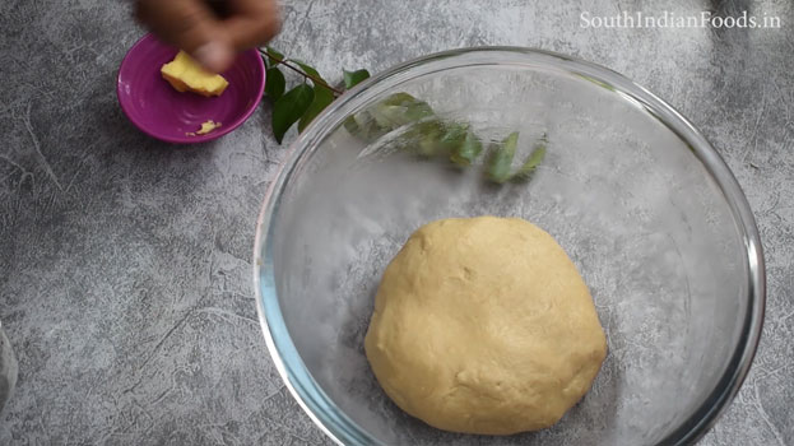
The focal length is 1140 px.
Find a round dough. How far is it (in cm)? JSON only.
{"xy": [484, 326], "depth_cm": 53.8}
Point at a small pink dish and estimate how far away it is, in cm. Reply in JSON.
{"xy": [185, 106], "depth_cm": 63.3}
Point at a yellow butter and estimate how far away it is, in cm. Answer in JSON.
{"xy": [193, 77], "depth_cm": 61.7}
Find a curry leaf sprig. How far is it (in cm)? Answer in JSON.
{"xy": [388, 121], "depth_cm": 57.4}
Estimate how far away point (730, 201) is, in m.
0.548
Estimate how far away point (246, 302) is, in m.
0.605
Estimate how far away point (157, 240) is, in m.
0.615
